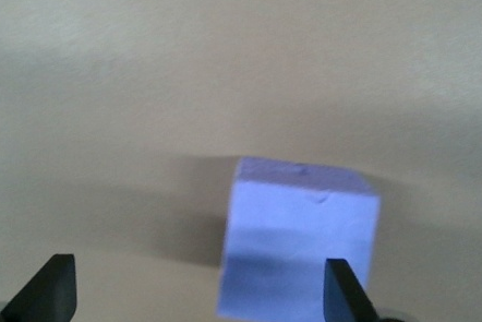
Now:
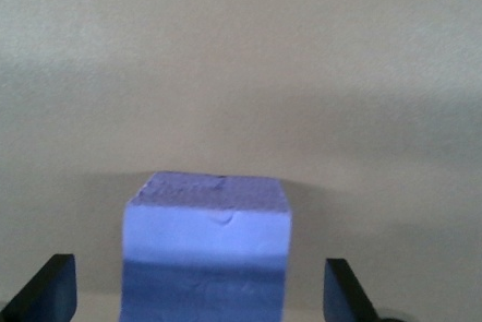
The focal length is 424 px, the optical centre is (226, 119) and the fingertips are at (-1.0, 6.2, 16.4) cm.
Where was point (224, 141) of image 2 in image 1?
[304, 133]
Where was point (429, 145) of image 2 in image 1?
out of view
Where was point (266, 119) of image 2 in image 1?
[344, 116]
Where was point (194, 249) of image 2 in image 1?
[291, 224]
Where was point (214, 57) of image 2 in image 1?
[300, 57]
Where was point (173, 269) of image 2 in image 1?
[272, 239]
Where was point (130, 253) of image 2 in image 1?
[236, 223]
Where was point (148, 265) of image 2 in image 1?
[250, 235]
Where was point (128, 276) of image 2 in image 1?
[231, 243]
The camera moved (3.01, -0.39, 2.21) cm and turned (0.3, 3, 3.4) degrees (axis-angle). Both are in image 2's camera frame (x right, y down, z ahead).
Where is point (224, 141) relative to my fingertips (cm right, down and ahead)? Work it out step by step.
Same point in image 1: (304, 133)
Lens distortion: small
With the camera's turn undone = (304, 133) rotated by (-0.3, -3, -3.4) degrees = (282, 131)
Parallax in x = 282 − 224 = 58 px
Pixels from centre = 282 − 226 = 56 px
Depth = (focal length × move right − pixels from centre × move ahead) ÷ parallax = (424 × 3.01 − 56 × 2.21) ÷ 58 = (1276.24 − 123.76) ÷ 58 = 1152.48 ÷ 58 = 19.9 cm
Right of the camera = (x − centre x) × depth ÷ focal length = (224 − 226) × 19.9 ÷ 424 = -0.1 cm
Down from the camera = (y − centre y) × depth ÷ focal length = (141 − 119) × 19.9 ÷ 424 = 1.0 cm
From the fingertips = (right, down, depth) − fingertips = (-0.1, 1.0, 19.9) − (-1.0, 6.2, 16.4) = (0.9, -5.2, 3.5) cm
Is that point where the fingertips would close? no
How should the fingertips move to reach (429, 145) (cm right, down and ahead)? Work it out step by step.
Same point in image 1: out of view, so can't triangulate
Depth ≈ 19.6 cm
Right of the camera = (x − centre x) × depth ÷ focal length = (429 − 226) × 19.6 ÷ 424 = 9.4 cm
Down from the camera = (y − centre y) × depth ÷ focal length = (145 − 119) × 19.6 ÷ 424 = 1.2 cm
From the fingertips = (right, down, depth) − fingertips = (9.4, 1.2, 19.6) − (-1.0, 6.2, 16.4) = (10.4, -5.0, 3.2) cm
Is that point where the fingertips would close? no
